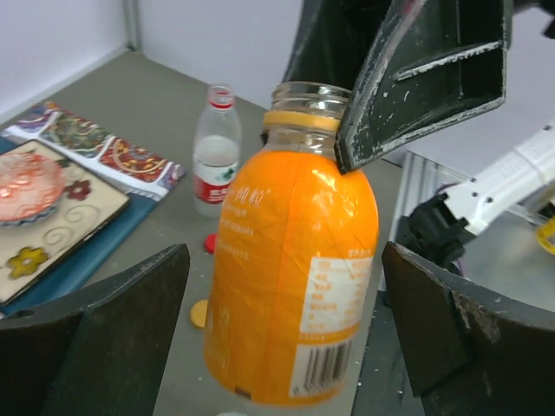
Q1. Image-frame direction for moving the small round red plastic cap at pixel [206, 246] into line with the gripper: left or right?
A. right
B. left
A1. A. right

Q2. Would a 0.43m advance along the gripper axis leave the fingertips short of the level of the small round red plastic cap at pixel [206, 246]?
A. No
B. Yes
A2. A. No

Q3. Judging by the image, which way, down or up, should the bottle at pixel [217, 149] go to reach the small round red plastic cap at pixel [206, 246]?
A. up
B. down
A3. B. down

